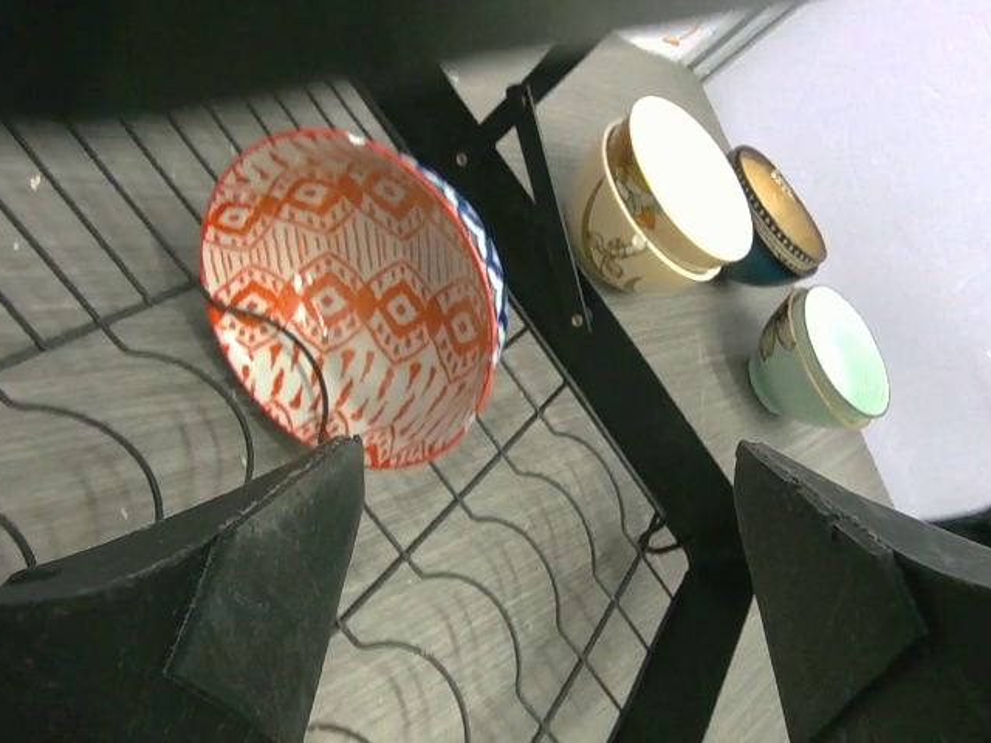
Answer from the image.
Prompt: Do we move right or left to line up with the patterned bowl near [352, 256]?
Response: Left

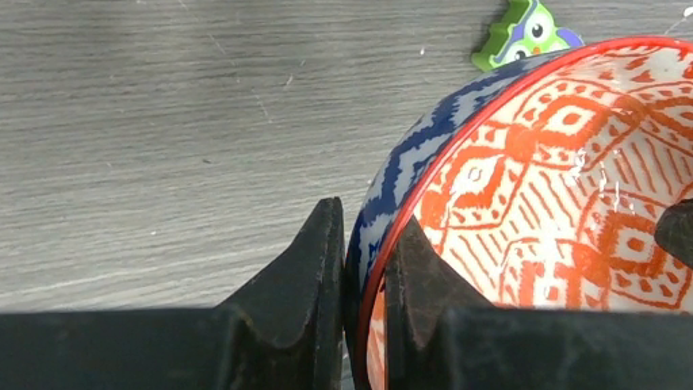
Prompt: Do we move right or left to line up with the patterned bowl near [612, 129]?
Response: Right

